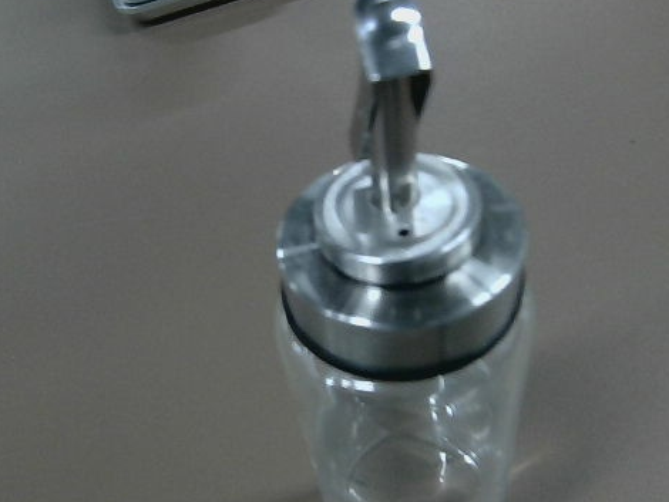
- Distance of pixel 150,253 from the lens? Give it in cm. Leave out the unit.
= 37.5
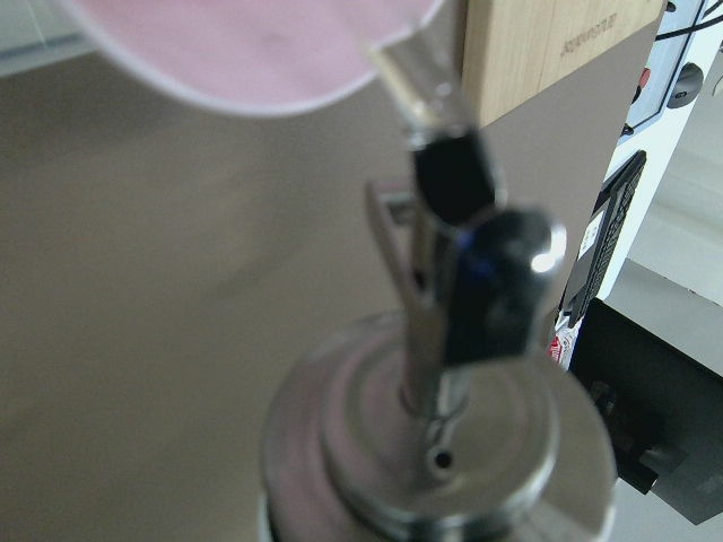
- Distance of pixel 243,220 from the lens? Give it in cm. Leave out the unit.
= 24.7
